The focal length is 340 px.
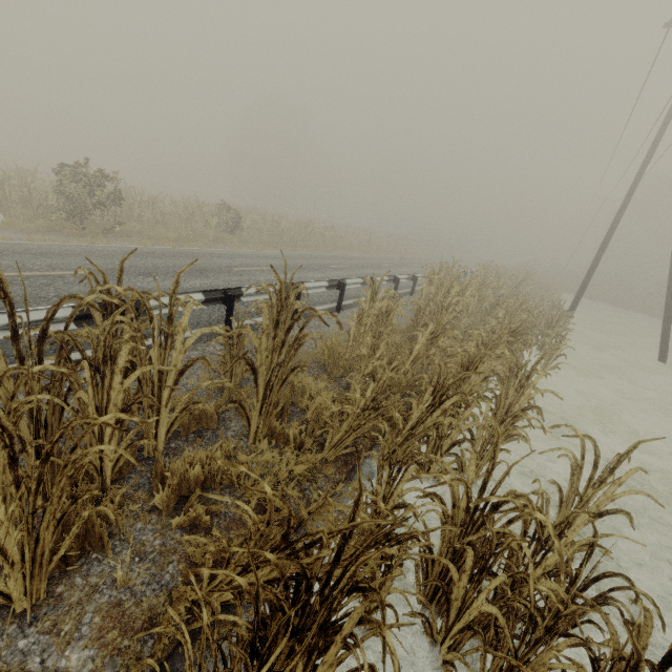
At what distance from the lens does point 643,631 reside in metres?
1.90

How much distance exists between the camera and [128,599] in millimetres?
2330

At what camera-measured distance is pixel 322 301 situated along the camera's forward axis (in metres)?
10.0

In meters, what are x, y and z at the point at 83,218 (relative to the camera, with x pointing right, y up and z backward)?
(-9.53, 4.42, -12.68)

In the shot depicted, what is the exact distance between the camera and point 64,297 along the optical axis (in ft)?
7.68

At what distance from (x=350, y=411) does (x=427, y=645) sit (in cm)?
207

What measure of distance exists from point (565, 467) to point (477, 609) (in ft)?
15.6

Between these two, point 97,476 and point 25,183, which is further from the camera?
point 25,183

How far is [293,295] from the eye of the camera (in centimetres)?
507

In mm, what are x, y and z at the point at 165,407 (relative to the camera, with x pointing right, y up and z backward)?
(-1683, -710, -3314)

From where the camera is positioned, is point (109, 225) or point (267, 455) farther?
point (109, 225)

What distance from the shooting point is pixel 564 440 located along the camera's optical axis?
6.79 meters

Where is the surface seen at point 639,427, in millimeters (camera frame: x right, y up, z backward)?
(7485, -2262, -8273)

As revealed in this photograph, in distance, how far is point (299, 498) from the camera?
3547 mm

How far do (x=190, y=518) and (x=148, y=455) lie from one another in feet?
3.26

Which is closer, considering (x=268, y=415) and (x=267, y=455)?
(x=267, y=455)

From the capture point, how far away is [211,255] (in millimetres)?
12594

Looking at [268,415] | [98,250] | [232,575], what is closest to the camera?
[232,575]

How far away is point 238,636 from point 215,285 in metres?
8.32

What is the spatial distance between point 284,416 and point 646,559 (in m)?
5.04

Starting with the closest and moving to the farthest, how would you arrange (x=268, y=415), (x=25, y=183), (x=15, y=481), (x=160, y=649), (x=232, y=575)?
(x=232, y=575) → (x=15, y=481) → (x=160, y=649) → (x=268, y=415) → (x=25, y=183)
